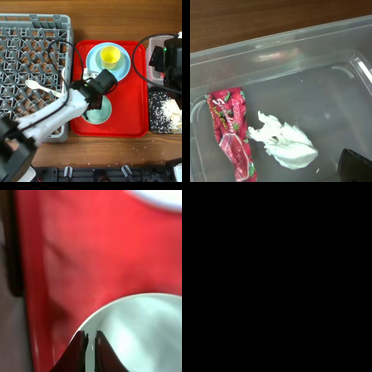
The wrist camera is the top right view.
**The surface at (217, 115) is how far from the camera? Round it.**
28 centimeters.

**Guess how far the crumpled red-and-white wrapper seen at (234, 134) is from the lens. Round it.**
28 centimeters.

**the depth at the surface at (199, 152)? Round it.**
27 centimeters.

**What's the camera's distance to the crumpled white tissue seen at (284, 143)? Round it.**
27 centimeters.

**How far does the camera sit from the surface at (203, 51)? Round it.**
22 centimeters.

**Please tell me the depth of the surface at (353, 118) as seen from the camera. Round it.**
35 centimeters.

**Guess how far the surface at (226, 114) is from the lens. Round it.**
29 centimeters.

